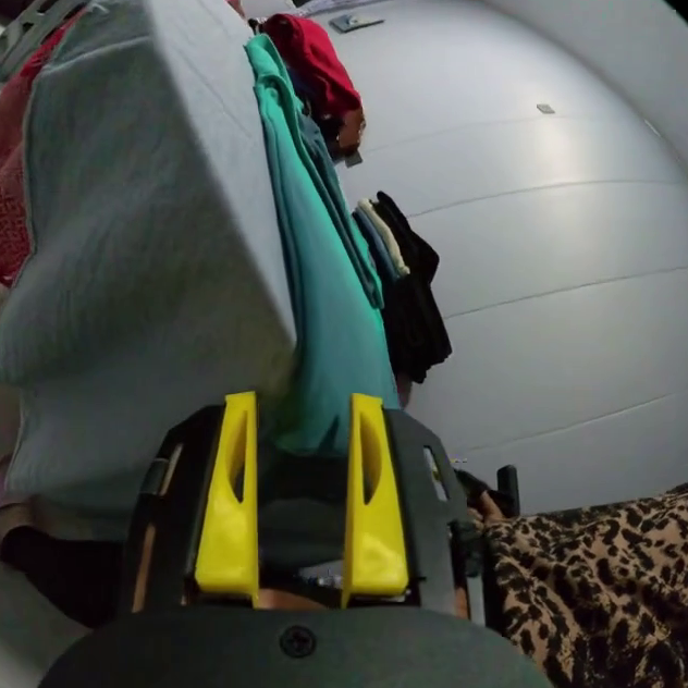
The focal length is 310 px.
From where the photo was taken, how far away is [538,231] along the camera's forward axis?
1463 mm

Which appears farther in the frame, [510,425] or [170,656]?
[510,425]

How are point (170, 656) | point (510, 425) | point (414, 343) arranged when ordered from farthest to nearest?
point (510, 425) → point (414, 343) → point (170, 656)

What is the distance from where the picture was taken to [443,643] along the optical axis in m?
0.038

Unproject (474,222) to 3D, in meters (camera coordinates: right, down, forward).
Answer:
(0.712, -0.673, 1.573)

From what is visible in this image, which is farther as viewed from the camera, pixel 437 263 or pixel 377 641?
pixel 437 263

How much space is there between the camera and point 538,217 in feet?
4.846

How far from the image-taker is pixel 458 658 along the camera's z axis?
36 millimetres

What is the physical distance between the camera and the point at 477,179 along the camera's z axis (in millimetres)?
1625

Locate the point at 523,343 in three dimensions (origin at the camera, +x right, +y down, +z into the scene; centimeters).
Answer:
(87.0, -3.4, 138.1)

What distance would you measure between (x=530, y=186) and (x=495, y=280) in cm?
68.1

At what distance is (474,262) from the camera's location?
1526 mm

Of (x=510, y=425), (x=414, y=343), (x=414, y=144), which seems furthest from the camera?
(x=414, y=144)

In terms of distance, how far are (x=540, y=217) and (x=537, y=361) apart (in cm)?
80.4

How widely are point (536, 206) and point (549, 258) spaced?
12.97 inches

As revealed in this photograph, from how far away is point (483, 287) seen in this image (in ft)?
4.877

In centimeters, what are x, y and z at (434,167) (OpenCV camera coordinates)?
(57.0, -108.2, 171.4)

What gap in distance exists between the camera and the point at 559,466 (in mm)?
1214

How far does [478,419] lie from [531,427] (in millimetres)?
270

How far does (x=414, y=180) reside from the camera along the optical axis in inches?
68.13

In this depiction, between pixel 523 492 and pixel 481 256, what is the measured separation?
1.175m

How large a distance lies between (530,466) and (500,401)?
0.350 meters

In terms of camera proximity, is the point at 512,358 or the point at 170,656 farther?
the point at 512,358
